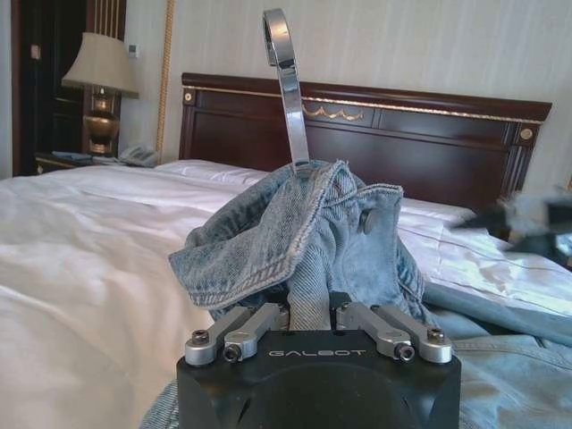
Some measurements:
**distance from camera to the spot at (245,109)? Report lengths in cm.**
Around 206 cm.

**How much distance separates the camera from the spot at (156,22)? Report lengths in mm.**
Maybe 2244 mm.

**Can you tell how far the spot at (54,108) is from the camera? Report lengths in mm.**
Roughly 2960 mm from the viewpoint.

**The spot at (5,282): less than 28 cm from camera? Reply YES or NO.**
NO.

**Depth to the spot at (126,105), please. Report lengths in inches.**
The spot at (126,105) sits about 95 in away.

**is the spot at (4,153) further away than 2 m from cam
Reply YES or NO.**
YES.

